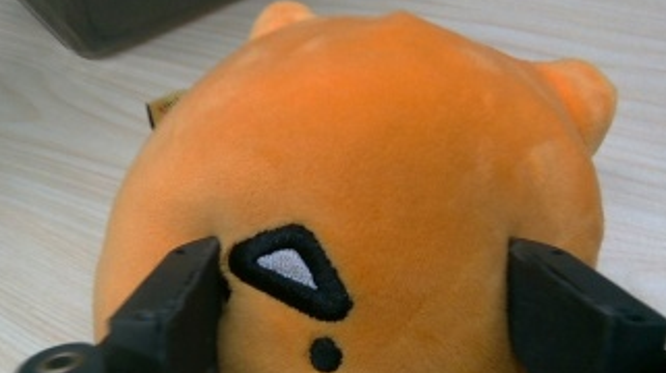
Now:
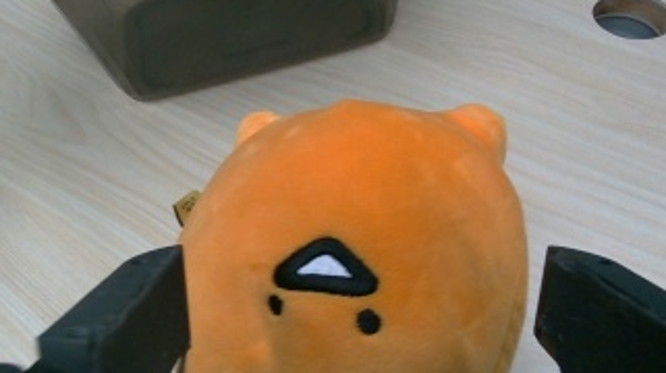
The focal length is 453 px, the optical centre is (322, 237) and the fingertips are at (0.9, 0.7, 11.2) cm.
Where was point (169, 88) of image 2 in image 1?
[126, 37]
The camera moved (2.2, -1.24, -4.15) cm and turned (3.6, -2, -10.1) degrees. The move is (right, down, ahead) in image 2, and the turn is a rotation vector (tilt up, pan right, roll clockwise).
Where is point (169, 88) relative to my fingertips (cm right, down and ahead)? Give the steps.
In image 1: (126, 37)
Lens distortion: small
Corrected for the turn = (126, 37) rotated by (-3.6, 2, 10.1) degrees = (183, 44)
Parallax in y = 44 - 88 = -44 px
Pixels from centre = 44 - 237 = -193 px
Depth = (focal length * move down - pixels from centre * move ahead) / parallax = (453 * (-1.24) - (-193) * (-4.15)) / (-44) = (-561.72 - 800.95) / (-44) = -1362.67 / (-44) = 31.0 cm
Right of the camera ≈ -10.6 cm
Down from the camera ≈ -10.3 cm
Offset = (right, down, depth) - fingertips = (-10.6, -10.3, 31.0) - (0.9, 0.7, 11.2) = (-11.5, -11.0, 19.8) cm
Between the fingers? no
